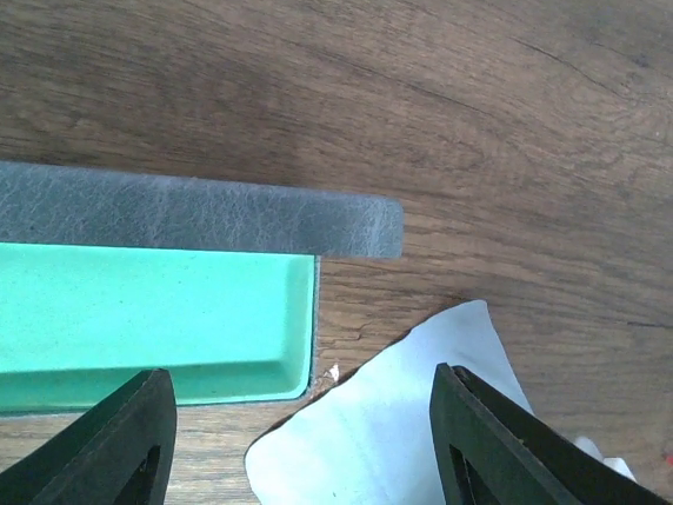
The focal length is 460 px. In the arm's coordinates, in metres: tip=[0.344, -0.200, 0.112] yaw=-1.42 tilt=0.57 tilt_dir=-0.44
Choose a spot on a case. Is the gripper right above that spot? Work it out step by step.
Case: pixel (155, 317)
Spot straight below the gripper: (221, 317)
Error right in the picture ≈ -0.027 m
Error up in the picture ≈ 0.001 m
Picture right, in the arm's axes = (cos(yaw), sin(yaw)) = (cos(-1.42), sin(-1.42)) = (0.150, -0.989)
Picture up, in the arm's axes = (-sin(yaw), cos(yaw)) = (0.989, 0.150)
Move = error right · picture right + error up · picture up = -0.027 · (0.150, -0.989) + 0.001 · (0.989, 0.150) = (-0.003, 0.027) m
Target = tip + move = (0.344, -0.200) + (-0.003, 0.027) = (0.341, -0.173) m
Distance to move = √((-0.003)² + 0.027²) = 0.027 m
Lined up (within 0.02 m)? 0.027 ≥ 0.02, so no
